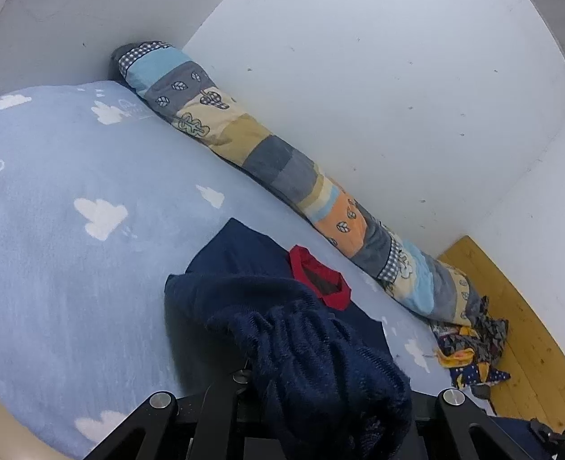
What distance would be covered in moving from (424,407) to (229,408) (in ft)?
0.172

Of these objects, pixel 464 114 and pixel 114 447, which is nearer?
pixel 114 447

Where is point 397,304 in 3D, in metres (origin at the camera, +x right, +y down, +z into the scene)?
(0.454, 0.291, 1.014)

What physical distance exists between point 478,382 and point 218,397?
1.164 metres

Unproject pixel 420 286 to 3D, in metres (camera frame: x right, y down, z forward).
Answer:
(0.562, 0.227, 1.028)

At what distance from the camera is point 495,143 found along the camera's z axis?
1170 millimetres

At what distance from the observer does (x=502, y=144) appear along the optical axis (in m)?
1.160

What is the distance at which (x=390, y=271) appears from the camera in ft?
3.382

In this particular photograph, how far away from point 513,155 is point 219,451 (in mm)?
1819

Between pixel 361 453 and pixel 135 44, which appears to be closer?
pixel 361 453

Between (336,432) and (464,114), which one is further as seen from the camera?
(464,114)

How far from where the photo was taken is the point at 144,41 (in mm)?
777

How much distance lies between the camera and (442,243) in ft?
4.966

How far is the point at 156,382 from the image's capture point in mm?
212

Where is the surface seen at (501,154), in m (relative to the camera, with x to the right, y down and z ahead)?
(1.228, -0.459, 1.188)

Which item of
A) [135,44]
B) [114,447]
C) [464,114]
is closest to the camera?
[114,447]

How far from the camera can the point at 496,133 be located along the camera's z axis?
1.144 metres

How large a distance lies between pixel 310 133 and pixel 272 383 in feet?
4.627

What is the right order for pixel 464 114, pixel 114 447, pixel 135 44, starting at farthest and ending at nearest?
pixel 464 114 → pixel 135 44 → pixel 114 447

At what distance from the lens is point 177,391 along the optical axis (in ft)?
0.721

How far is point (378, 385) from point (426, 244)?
1704mm

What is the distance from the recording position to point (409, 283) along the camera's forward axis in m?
1.026

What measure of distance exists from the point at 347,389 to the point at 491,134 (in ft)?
5.485
